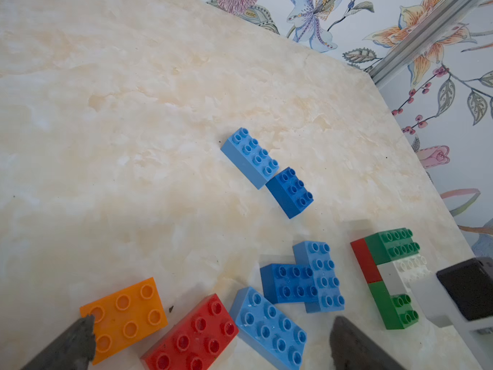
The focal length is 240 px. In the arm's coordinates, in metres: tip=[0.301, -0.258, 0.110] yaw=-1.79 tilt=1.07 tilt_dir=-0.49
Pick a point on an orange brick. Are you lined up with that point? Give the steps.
Orange brick: pixel (128, 313)
Where the gripper would land if lowered straight down: (160, 339)
Offset right in the image: about -0.022 m
Offset up in the image: about 0.013 m
Image right, in the arm's axes = (cos(yaw), sin(yaw)) = (cos(-1.79), sin(-1.79)) = (-0.217, -0.976)
Image up, in the arm's axes = (-sin(yaw), cos(yaw)) = (0.976, -0.217)
Move = offset right * image right + offset up * image up = -0.022 * (-0.217, -0.976) + 0.013 * (0.976, -0.217) = (0.017, 0.019) m
New position = tip + move = (0.301, -0.258) + (0.017, 0.019) = (0.318, -0.239) m
Length of the move = sqrt(0.017^2 + 0.019^2) = 0.025 m
Lined up (within 0.02 m)? 0.025 >= 0.02, so no
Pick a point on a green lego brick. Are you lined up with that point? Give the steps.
Green lego brick: pixel (391, 245)
Where the gripper would land if lowered straight down: (160, 339)
Offset right in the image: about 0.250 m
Offset up in the image: about 0.088 m
Image right, in the arm's axes = (cos(yaw), sin(yaw)) = (cos(-1.79), sin(-1.79)) = (-0.217, -0.976)
Image up, in the arm's axes = (-sin(yaw), cos(yaw)) = (0.976, -0.217)
Move = offset right * image right + offset up * image up = 0.250 * (-0.217, -0.976) + 0.088 * (0.976, -0.217) = (0.032, -0.263) m
New position = tip + move = (0.301, -0.258) + (0.032, -0.263) = (0.333, -0.521) m
Length of the move = sqrt(0.032^2 + (-0.263)^2) = 0.265 m
Lined up (within 0.02 m)? 0.265 >= 0.02, so no
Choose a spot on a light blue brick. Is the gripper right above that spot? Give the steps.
Light blue brick: pixel (268, 329)
Where the gripper would land if lowered straight down: (160, 339)
Offset right in the image: about 0.081 m
Offset up in the image: about 0.007 m
Image right, in the arm's axes = (cos(yaw), sin(yaw)) = (cos(-1.79), sin(-1.79)) = (-0.217, -0.976)
Image up, in the arm's axes = (-sin(yaw), cos(yaw)) = (0.976, -0.217)
Move = offset right * image right + offset up * image up = 0.081 * (-0.217, -0.976) + 0.007 * (0.976, -0.217) = (-0.011, -0.081) m
New position = tip + move = (0.301, -0.258) + (-0.011, -0.081) = (0.290, -0.339) m
Length of the move = sqrt((-0.011)^2 + (-0.081)^2) = 0.082 m
Lined up (within 0.02 m)? 0.082 >= 0.02, so no
